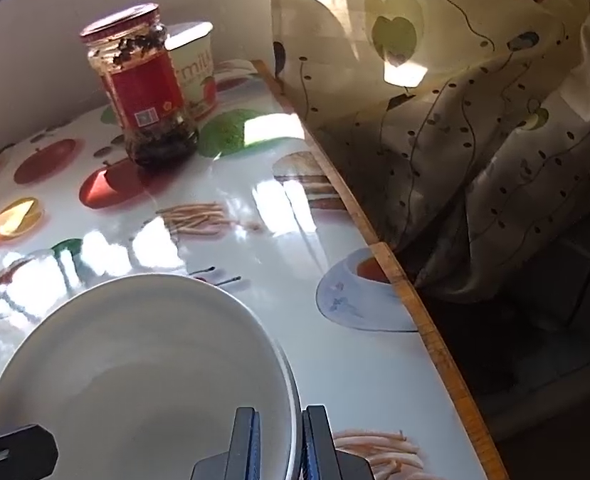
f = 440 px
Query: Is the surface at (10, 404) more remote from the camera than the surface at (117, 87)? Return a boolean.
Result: False
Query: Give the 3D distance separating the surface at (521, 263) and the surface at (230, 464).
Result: Looks like 422 mm.
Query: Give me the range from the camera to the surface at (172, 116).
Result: It's roughly 339 mm from the lens.
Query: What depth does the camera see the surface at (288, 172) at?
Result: It's roughly 320 mm from the lens.
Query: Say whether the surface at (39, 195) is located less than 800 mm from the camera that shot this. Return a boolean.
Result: True
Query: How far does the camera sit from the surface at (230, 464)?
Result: About 85 mm from the camera.
